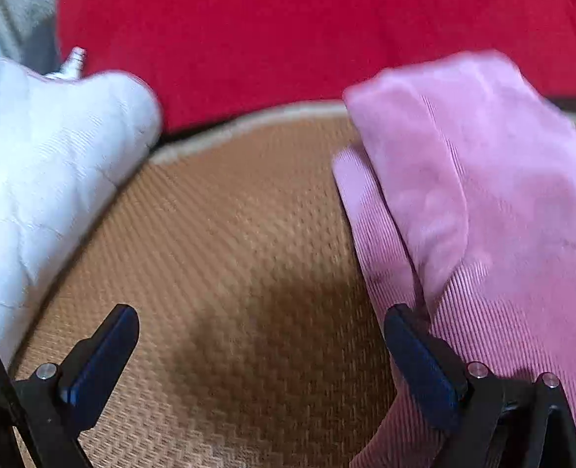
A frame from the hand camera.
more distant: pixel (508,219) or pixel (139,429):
pixel (139,429)
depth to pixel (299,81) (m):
0.38
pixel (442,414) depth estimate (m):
0.07
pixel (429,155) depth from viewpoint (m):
0.16
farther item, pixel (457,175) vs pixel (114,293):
pixel (114,293)
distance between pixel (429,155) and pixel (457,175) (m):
0.02
